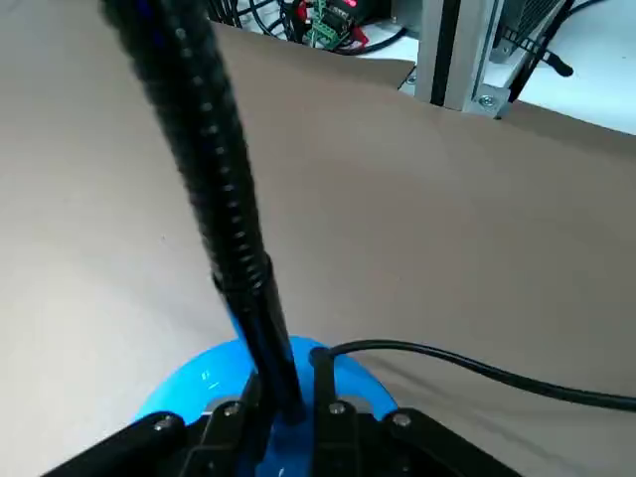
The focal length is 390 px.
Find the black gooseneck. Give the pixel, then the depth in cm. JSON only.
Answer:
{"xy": [214, 180], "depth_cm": 5.9}

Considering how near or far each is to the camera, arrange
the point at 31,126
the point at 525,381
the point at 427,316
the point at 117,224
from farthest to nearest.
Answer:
the point at 31,126 > the point at 117,224 > the point at 427,316 > the point at 525,381

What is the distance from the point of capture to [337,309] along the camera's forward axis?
0.707 ft

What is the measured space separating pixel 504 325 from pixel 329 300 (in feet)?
0.31

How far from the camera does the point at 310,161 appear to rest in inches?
11.09

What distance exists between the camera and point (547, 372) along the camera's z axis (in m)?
0.18

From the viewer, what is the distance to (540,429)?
0.564 ft

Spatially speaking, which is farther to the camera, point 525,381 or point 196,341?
point 196,341

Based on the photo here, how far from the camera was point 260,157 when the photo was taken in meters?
0.29

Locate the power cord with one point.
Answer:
(471, 365)

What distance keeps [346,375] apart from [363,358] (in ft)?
0.09

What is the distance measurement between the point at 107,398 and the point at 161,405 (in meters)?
0.06

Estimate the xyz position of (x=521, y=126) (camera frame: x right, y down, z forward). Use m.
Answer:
(0.145, -0.082, 0.275)

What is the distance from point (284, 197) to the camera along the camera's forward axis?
0.27m

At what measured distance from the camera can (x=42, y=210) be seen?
0.947ft

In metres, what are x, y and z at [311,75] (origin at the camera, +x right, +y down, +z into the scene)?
(-0.007, -0.147, 0.341)

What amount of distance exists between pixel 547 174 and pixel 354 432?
0.742 feet

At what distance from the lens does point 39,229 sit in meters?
0.28

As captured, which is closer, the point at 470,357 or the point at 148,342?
the point at 470,357
